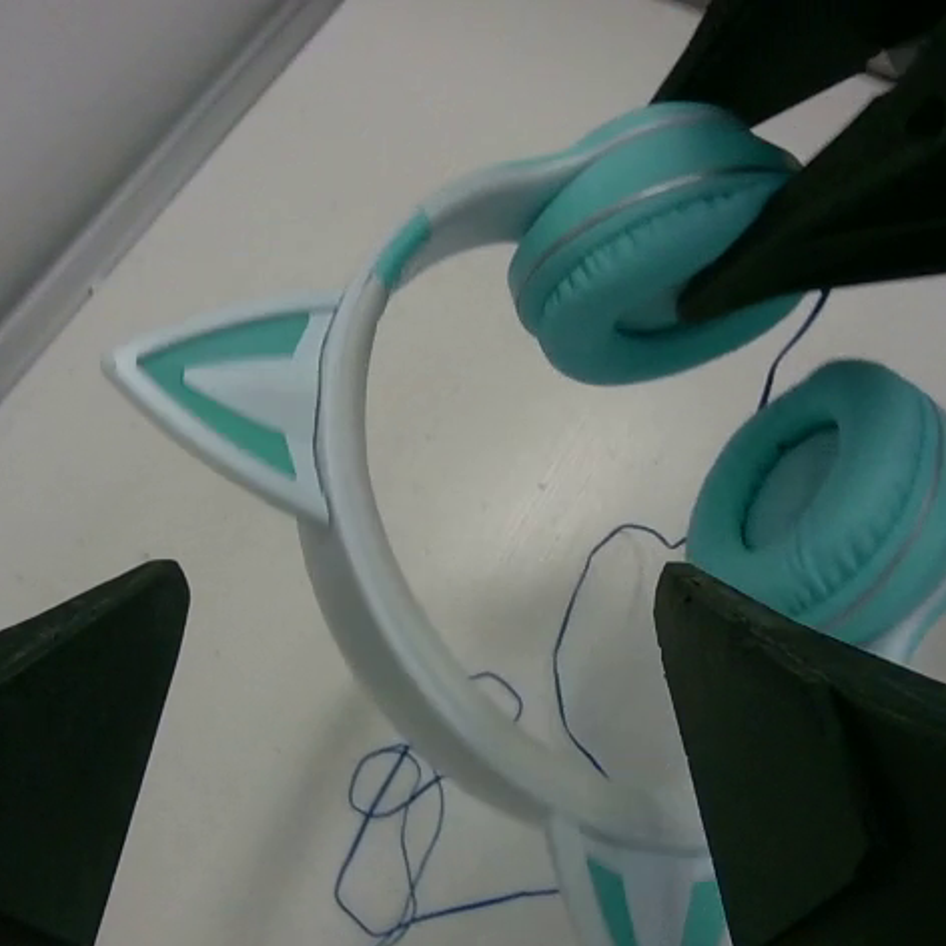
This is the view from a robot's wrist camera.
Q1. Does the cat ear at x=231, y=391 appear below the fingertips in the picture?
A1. No.

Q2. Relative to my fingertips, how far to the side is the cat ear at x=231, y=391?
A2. 3.6 cm left.

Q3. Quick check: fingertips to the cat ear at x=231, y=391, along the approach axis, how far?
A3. 3.0 cm from the fingertips.

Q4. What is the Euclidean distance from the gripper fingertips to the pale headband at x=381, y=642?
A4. 1.4 cm, roughly.

